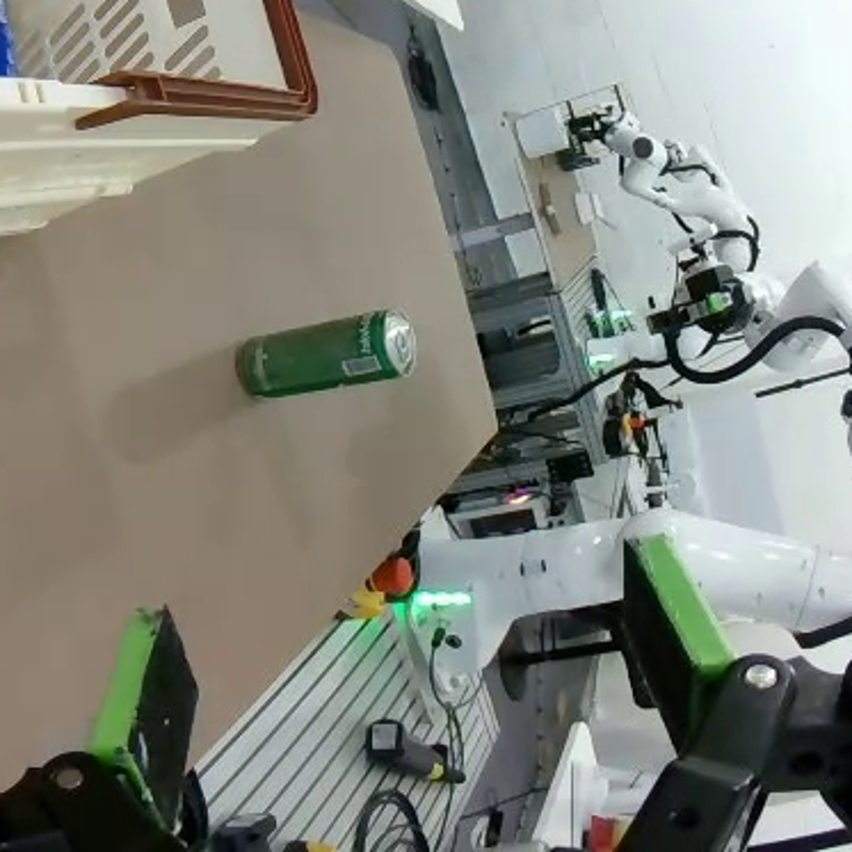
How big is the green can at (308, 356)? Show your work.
Real size ≈ 14.7 cm
Endpoints: (237, 369), (415, 339)
Size in pixels = sqrt((415 - 237)^2 + (369 - 339)^2) = 181 px
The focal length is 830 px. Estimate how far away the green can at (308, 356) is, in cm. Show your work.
Depth = focal length * real size / size in pixels = 830 * 14.7 / 181 = 67.4 cm
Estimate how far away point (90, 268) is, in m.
0.52
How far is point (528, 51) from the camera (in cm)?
415.8
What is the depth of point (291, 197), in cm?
82.9
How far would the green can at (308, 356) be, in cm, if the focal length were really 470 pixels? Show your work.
Depth = focal length * real size / size in pixels = 470 * 14.7 / 181 = 38.2 cm
